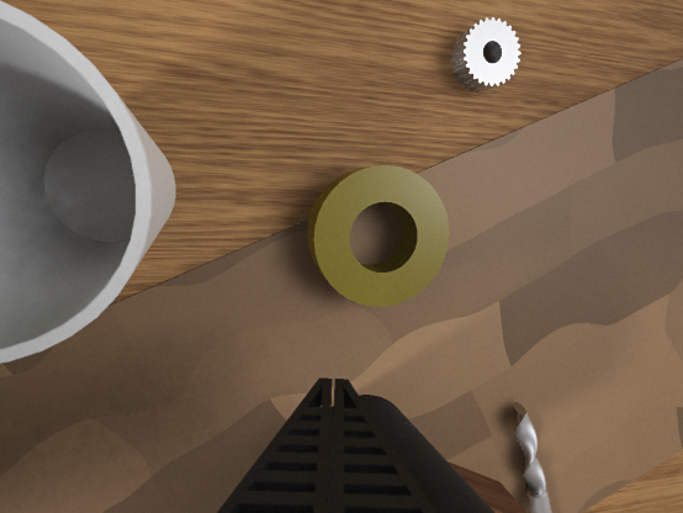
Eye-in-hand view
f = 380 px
1. Estimate depth: the cup located at <36, 185>.
5.8 inches
2. Estimate depth: the surface at <154, 454>.
7.2 inches
3. Estimate depth: the gear located at <494, 52>.
7.2 inches
4. Estimate depth: the surface at <58, 421>.
6.7 inches
